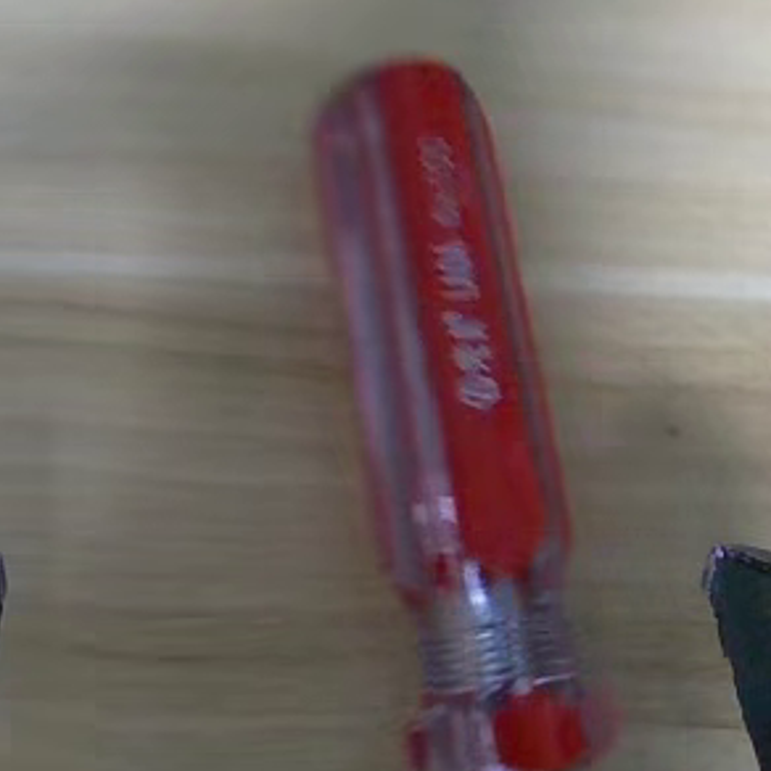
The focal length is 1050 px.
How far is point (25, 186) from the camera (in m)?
0.14
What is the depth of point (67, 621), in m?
0.12
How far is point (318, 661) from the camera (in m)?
0.12
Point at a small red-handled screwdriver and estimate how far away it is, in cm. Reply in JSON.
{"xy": [466, 423], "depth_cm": 11.5}
